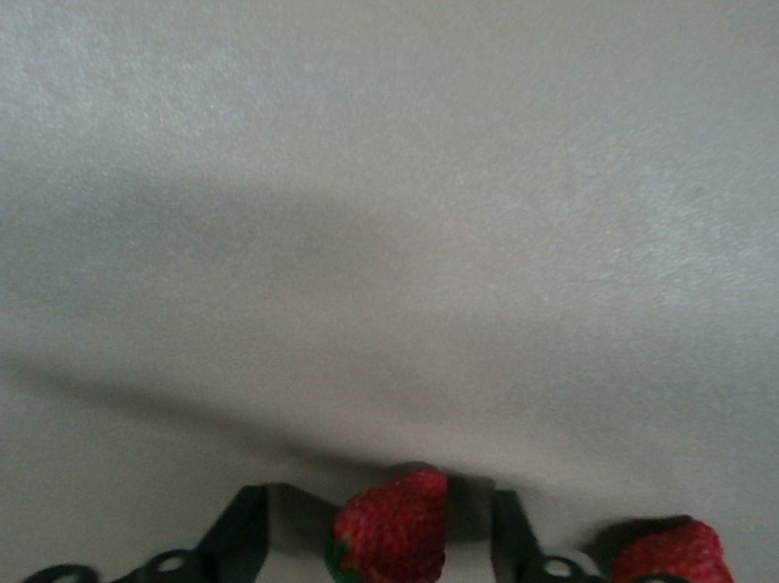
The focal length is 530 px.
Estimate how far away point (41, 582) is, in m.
0.102
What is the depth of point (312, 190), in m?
0.139
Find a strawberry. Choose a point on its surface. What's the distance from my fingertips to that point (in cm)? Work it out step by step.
Where the fingertips would meet: at (379, 531), depth: about 16.4 cm
Strawberry: at (385, 556), depth: about 12.9 cm
Ahead = object depth - fingertip depth = 12.9 - 16.4 = -3.5 cm
Right of the fingertips: about 0.4 cm
Down from the fingertips: about -0.7 cm
Straight-line distance = sqrt(ahead^2 + right^2 + down^2) = sqrt((-3.5)^2 + 0.4^2 + (-0.7)^2) = 3.6 cm
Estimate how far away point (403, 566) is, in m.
0.130
